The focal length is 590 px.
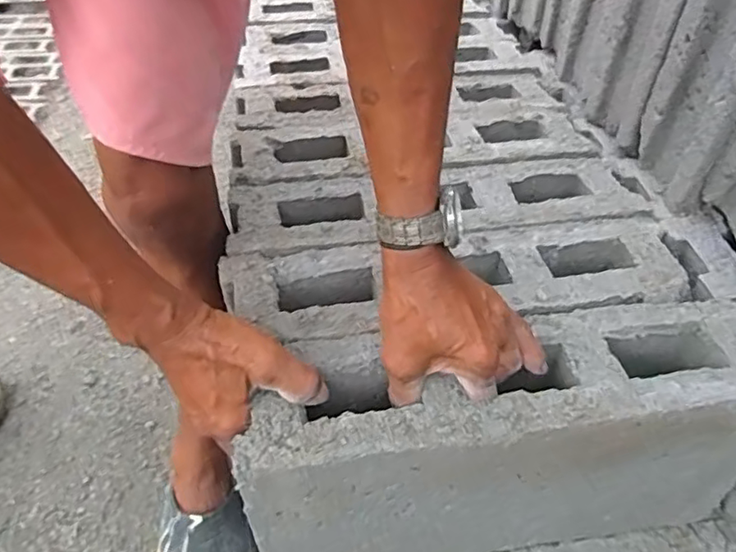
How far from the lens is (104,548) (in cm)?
73.8

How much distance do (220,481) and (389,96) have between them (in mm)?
556

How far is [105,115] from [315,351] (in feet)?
0.757

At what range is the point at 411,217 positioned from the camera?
1.212ft

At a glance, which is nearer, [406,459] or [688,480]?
[406,459]

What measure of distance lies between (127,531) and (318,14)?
0.768m

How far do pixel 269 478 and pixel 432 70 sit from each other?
0.272 metres

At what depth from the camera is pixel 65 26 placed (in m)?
0.416

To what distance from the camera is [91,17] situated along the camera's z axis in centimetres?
39.2

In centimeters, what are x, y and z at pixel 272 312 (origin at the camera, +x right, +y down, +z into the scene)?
(-7.7, 2.6, 46.9)

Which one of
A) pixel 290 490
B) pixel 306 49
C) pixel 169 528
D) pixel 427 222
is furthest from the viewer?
pixel 306 49

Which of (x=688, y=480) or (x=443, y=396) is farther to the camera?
(x=688, y=480)

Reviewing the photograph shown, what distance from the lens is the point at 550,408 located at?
0.420 metres

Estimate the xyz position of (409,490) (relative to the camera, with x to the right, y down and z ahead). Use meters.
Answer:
(0.027, 0.150, 0.440)

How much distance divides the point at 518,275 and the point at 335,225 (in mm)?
167

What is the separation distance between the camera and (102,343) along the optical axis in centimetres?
94.4

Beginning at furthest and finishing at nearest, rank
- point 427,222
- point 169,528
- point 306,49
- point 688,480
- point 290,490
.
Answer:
point 306,49, point 169,528, point 688,480, point 290,490, point 427,222

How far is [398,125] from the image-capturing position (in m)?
0.342

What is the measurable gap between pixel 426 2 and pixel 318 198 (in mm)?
290

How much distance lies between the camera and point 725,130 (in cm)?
50.7

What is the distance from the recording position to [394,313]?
0.394m

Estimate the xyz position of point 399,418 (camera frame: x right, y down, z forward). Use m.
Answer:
(0.019, 0.094, 0.410)

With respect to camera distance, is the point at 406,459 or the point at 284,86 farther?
the point at 284,86
